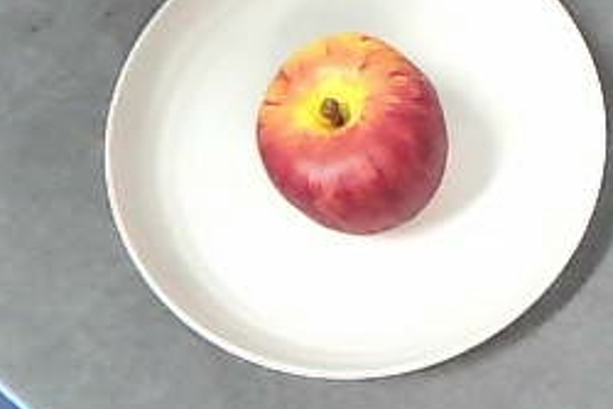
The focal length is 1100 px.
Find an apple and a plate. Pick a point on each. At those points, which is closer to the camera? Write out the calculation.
Apple: at (354, 131), depth ≈ 39.5 cm
Plate: at (498, 187), depth ≈ 45.1 cm
Compare the depths: 39.5 < 45.1
Closer: apple
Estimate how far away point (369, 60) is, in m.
0.40
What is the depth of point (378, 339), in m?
0.43
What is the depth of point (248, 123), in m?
0.47
